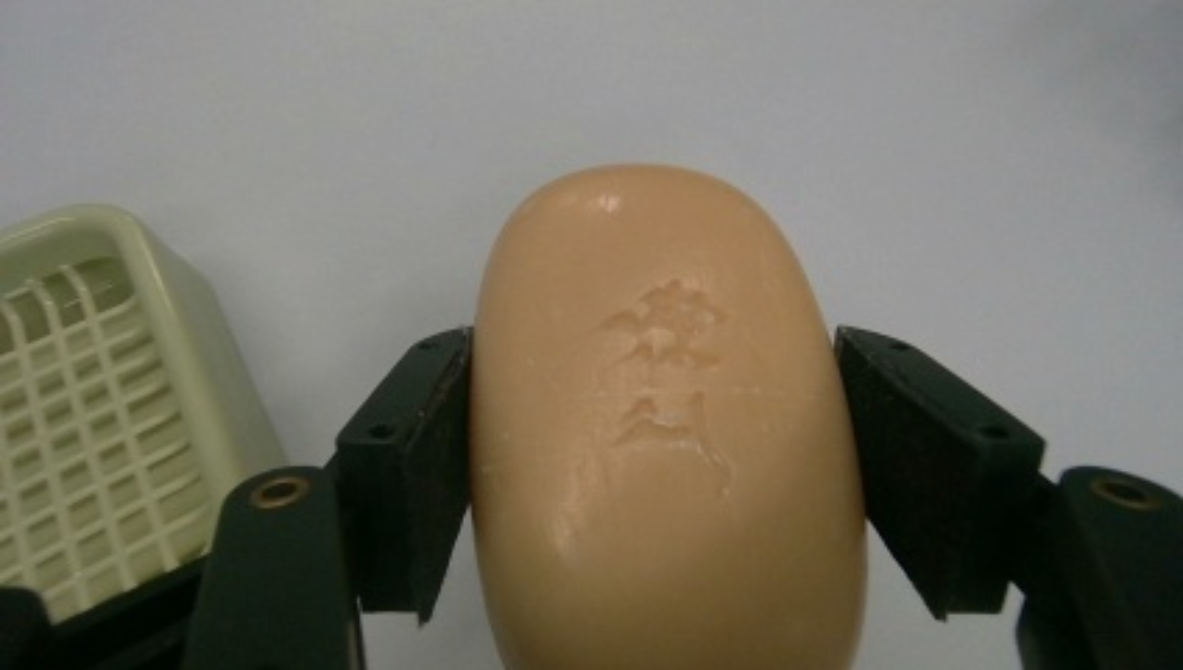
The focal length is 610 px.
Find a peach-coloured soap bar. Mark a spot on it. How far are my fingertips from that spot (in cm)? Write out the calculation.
Where the fingertips would meet: at (643, 375), depth ≈ 11.4 cm
Peach-coloured soap bar: at (668, 495), depth ≈ 7.4 cm
Ahead = object depth − fingertip depth = 7.4 − 11.4 = -4.0 cm
Right of the fingertips ≈ 0.0 cm
Down from the fingertips ≈ 1.2 cm
Distance = √(ahead² + right² + down²) = √((-4.0)² + 0.0² + 1.2²) = 4.2 cm
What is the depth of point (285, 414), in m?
0.172
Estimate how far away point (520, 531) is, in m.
0.075
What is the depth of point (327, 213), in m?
0.206
